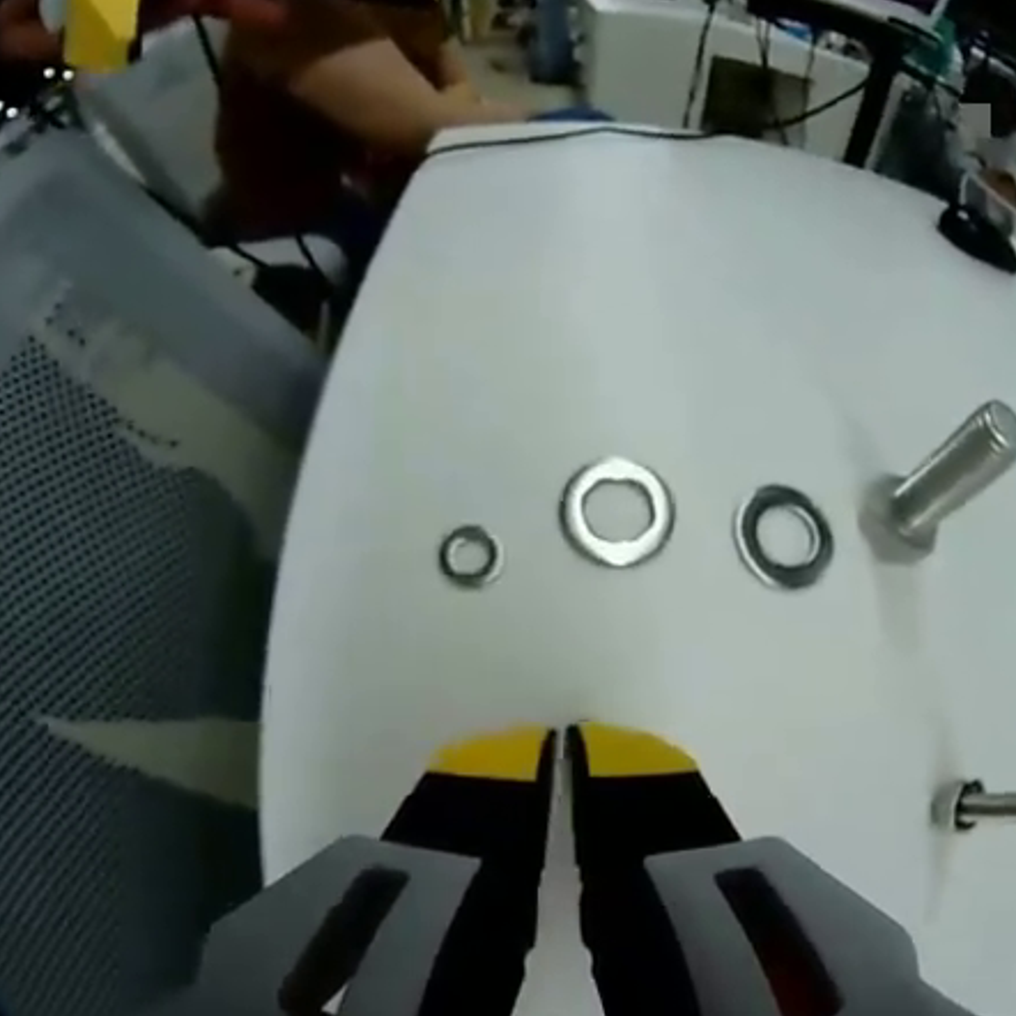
(1) Numbering the items starting from the image's right edge, which gets number 1, the large bolt near column 945, row 476 or the small washer near column 467, row 552?
Solution: the large bolt
(2) Listing them right to left as the camera sees them, which should I name first, the large bolt near column 945, row 476 or the small washer near column 467, row 552?
Solution: the large bolt
